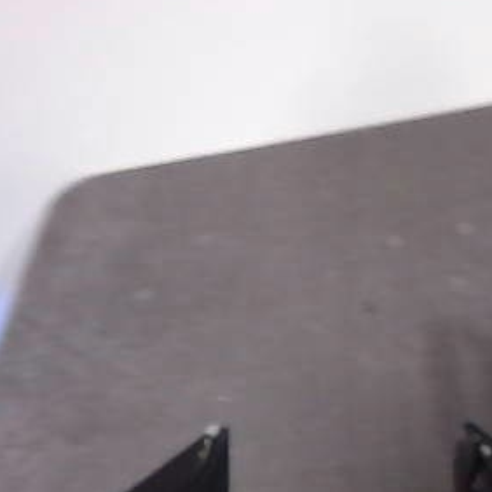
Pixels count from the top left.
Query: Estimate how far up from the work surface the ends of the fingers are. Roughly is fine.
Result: The drop is 37 cm.
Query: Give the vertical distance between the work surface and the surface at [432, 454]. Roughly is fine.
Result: Its height is 0 cm.
